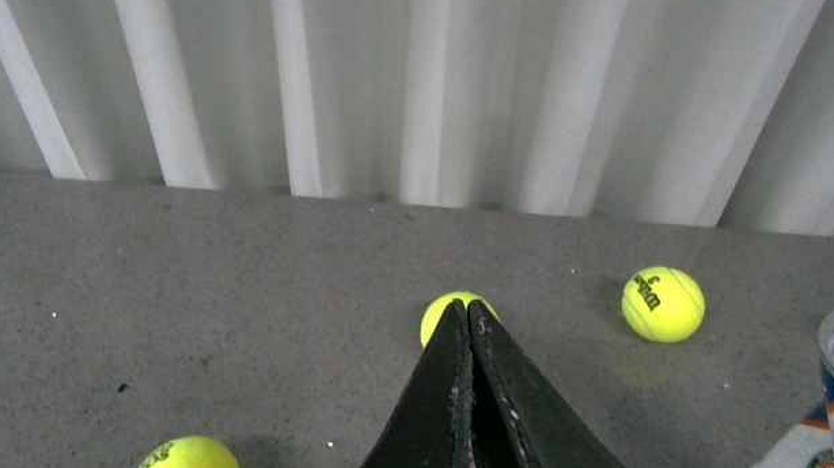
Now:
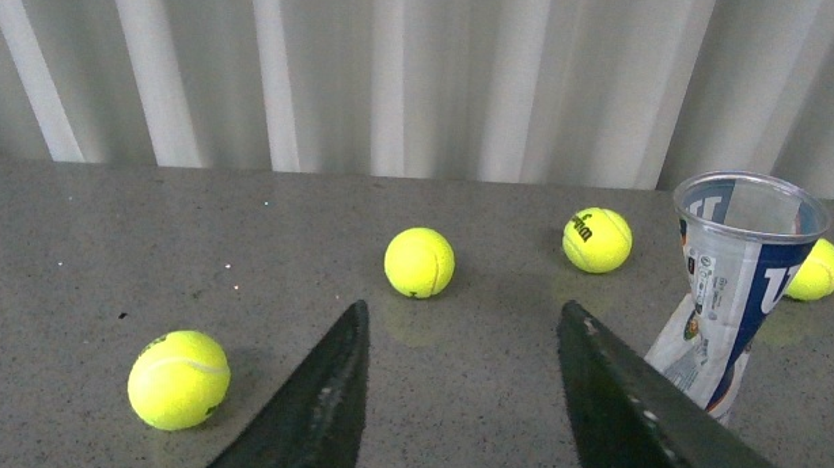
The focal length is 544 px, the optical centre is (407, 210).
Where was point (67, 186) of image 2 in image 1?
[65, 210]
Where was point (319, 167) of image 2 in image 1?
[343, 191]
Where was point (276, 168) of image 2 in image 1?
[295, 192]
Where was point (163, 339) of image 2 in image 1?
[165, 455]
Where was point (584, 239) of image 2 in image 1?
[651, 307]
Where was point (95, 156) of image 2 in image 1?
[97, 173]
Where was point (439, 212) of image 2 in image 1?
[477, 253]
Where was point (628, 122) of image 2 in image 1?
[694, 154]
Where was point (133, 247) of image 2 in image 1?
[136, 293]
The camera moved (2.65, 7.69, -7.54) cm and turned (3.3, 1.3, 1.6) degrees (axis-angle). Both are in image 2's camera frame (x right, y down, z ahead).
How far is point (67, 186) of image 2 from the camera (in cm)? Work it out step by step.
Same point in image 1: (65, 210)
Lens distortion: small
Corrected for the turn = (65, 210) rotated by (-3.3, -1.3, -1.6) degrees = (47, 251)
Shift in y = 251 - 186 = 65 px
Pixels from centre = 251 - 210 = 41 px
Depth = (focal length * move down - pixels from centre * move ahead) / shift = (544 * 7.69 - 41 * (-7.54)) / 65 = (4183.36 - (-309.14)) / 65 = 4492.5 / 65 = 69.1 cm
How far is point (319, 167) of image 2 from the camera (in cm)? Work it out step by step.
Same point in image 1: (343, 191)
Lens distortion: small
Corrected for the turn = (343, 191) rotated by (-3.3, -1.3, -1.6) degrees = (330, 224)
Shift in y = 224 - 167 = 57 px
Pixels from centre = 224 - 210 = 14 px
Depth = (focal length * move down - pixels from centre * move ahead) / shift = (544 * 7.69 - 14 * (-7.54)) / 57 = (4183.36 - (-105.56)) / 57 = 4288.92 / 57 = 75.2 cm
